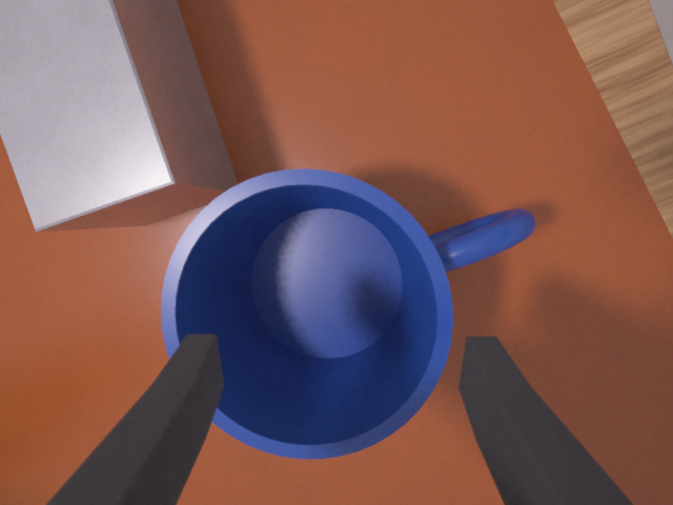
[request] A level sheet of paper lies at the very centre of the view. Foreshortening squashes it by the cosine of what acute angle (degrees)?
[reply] 7 degrees
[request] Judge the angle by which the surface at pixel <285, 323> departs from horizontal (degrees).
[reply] 0 degrees
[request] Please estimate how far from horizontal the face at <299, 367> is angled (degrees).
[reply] 79 degrees
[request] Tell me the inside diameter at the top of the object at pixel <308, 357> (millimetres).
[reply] 84 mm
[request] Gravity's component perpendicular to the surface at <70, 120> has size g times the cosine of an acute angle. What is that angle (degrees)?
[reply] 0 degrees
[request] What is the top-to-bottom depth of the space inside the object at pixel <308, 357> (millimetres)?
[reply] 68 mm
